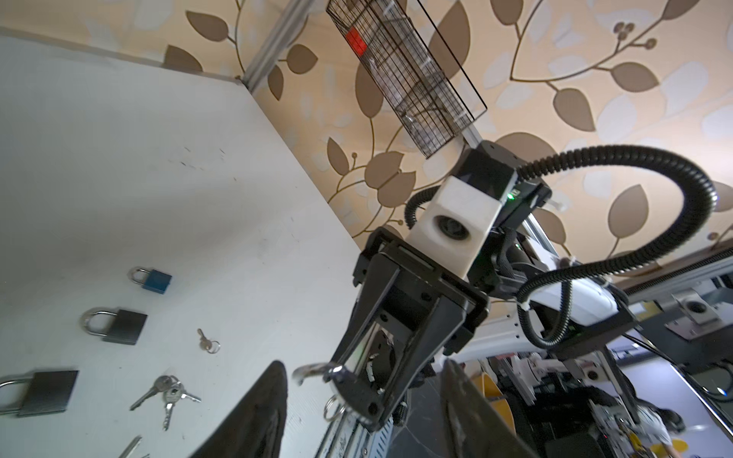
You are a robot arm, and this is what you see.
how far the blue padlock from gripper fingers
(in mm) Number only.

360

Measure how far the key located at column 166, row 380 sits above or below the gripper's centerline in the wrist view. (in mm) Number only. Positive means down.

194

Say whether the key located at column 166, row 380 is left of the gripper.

yes

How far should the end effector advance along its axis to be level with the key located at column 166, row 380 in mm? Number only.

134

